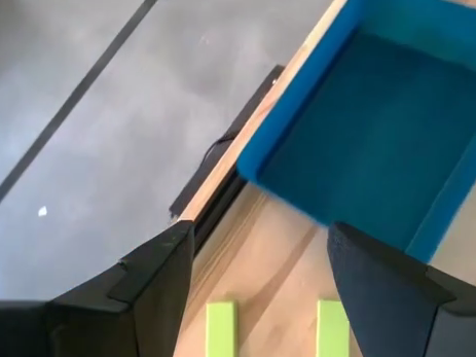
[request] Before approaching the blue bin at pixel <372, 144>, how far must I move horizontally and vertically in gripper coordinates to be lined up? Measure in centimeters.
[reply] The sideways and vertical offset from the gripper's axis to the blue bin at pixel <372, 144> is 13.6 centimeters right and 3.1 centimeters down.
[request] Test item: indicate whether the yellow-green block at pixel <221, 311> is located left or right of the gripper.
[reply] Left, as far as I can tell.
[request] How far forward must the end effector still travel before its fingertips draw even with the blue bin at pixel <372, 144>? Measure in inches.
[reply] About 10.0 inches along the axis.
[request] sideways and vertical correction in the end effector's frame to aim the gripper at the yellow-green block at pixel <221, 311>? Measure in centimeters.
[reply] The in-plane displacement from the gripper axis to the yellow-green block at pixel <221, 311> amounts to 2.6 centimeters left and 18.3 centimeters down.
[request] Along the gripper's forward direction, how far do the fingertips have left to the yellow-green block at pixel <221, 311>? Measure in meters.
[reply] The yellow-green block at pixel <221, 311> is 0.173 meters ahead.
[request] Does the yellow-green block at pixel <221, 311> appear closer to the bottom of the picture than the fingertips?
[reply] Yes.
